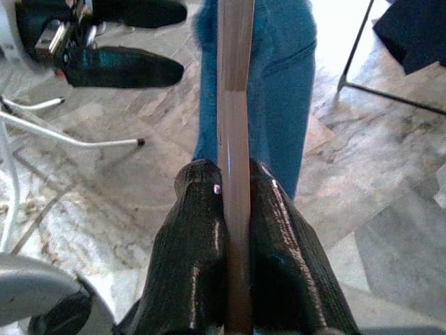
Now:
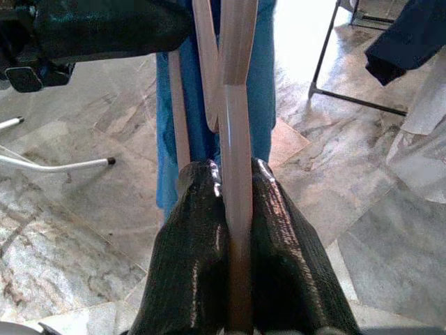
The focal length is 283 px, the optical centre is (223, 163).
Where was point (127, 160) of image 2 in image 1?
[156, 142]
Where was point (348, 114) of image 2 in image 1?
[377, 109]
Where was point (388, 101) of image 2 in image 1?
[422, 98]
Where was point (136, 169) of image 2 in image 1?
[163, 151]
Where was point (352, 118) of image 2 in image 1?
[381, 114]
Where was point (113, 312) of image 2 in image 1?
[134, 278]
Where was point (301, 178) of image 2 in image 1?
[323, 169]
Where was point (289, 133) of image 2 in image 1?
[314, 125]
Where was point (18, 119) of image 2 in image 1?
[60, 99]
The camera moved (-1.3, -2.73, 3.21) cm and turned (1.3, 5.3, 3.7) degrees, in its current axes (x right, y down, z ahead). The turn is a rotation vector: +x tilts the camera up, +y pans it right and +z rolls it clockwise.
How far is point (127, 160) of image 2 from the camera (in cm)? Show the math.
Match in image 1: (156, 142)
Lens distortion: small
Without the rotation = (156, 142) rotated by (-1.3, -5.3, -3.7) degrees = (127, 153)
Disparity in y = 153 − 160 = -7 px, too small to triangulate
Depth by eye ≈ 106.6 cm
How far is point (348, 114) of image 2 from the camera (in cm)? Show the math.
Match in image 1: (377, 109)
Lens distortion: small
Without the rotation = (377, 109) rotated by (-1.3, -5.3, -3.7) degrees = (341, 109)
Disparity in x = 341 − 348 = -7 px, too small to triangulate
Depth by eye ≈ 114.0 cm
